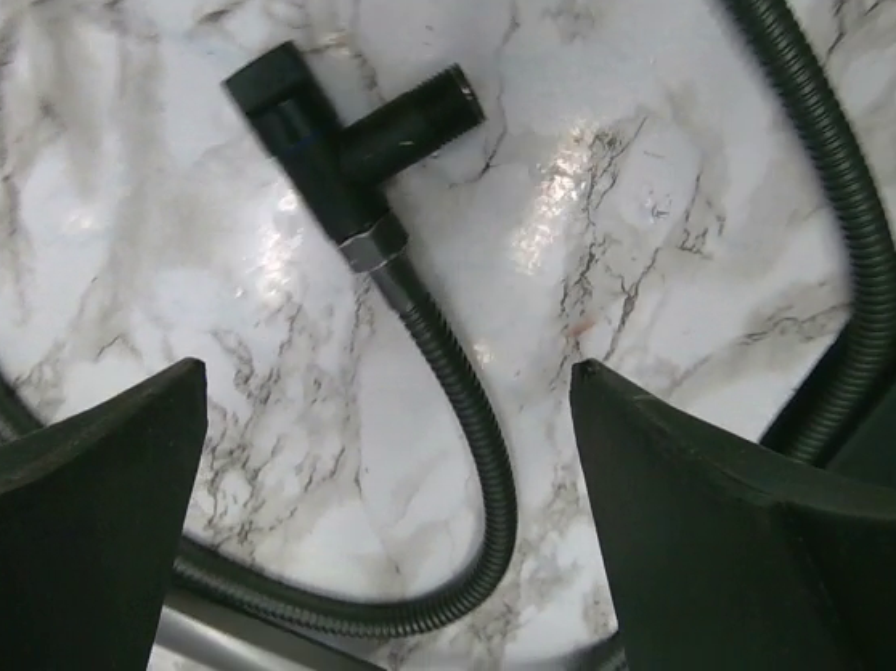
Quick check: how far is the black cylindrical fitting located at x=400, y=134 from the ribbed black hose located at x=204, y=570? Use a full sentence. In the real scene, the black cylindrical fitting located at x=400, y=134 and the ribbed black hose located at x=204, y=570 are separated by 21.2 cm, point to point.
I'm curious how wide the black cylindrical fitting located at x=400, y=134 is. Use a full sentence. The width of the black cylindrical fitting located at x=400, y=134 is 1.9 cm.
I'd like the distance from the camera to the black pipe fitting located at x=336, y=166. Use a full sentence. From where the picture was taken, the black pipe fitting located at x=336, y=166 is about 18.7 cm away.
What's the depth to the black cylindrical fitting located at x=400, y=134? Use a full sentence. The black cylindrical fitting located at x=400, y=134 lies at roughly 18.4 cm from the camera.
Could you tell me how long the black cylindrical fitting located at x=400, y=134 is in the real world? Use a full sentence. The span of the black cylindrical fitting located at x=400, y=134 along its longest direction is 4.4 cm.
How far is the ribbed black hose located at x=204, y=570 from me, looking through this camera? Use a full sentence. The ribbed black hose located at x=204, y=570 appears at a camera distance of 27.6 cm.
